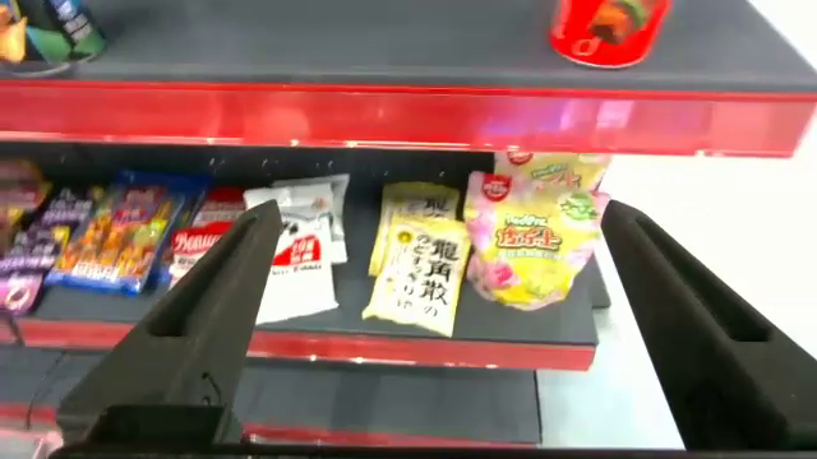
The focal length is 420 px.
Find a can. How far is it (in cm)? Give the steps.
Position in the image: (603, 29)
Edge pixels: (549, 34), (658, 34)
Size in the image = 658 - 549 = 109 px
True size ≈ 6.4 cm
Depth = focal length * true size / size in the image = 420 * 6.4 / 109 = 24.7 cm
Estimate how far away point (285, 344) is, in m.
0.649
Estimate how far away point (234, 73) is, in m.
0.264
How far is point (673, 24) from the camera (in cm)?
30.0
